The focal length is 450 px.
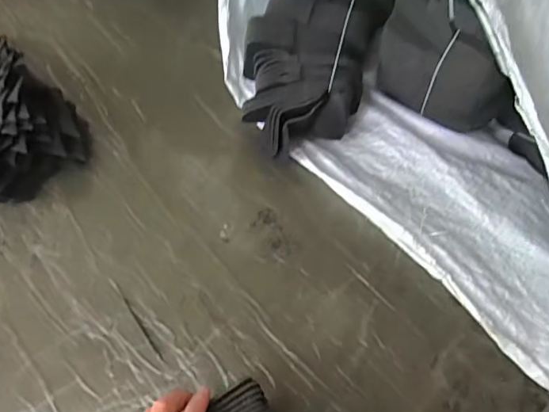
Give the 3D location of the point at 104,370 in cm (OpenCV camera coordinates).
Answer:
(-19.3, 18.6, 48.6)

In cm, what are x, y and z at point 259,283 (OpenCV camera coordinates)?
(-1.9, 9.7, 54.9)

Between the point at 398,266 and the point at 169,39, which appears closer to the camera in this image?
the point at 398,266

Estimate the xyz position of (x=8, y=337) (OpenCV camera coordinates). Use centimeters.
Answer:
(-31.0, 15.3, 49.8)

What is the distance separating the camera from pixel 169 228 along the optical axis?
0.58 metres

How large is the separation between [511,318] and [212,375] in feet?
1.17

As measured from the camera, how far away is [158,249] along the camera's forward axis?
1.845ft

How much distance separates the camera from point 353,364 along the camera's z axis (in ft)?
1.65

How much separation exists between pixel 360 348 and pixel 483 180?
0.942 feet

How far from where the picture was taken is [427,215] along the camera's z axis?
23.00 inches

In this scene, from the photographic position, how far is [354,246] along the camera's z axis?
1.899 ft

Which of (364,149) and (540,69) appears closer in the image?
(540,69)

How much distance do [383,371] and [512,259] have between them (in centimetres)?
22.3

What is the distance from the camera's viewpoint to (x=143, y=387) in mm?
479

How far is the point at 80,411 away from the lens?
46.3 cm

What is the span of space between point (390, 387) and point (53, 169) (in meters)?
0.51

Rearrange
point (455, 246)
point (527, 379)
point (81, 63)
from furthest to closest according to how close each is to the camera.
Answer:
point (81, 63)
point (455, 246)
point (527, 379)

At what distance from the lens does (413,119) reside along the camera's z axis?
2.150ft

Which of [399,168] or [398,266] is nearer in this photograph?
[398,266]

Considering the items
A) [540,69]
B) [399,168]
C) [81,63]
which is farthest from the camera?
[81,63]

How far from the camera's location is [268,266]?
561 mm

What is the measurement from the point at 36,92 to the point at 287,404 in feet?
1.74

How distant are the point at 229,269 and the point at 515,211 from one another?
1.240ft
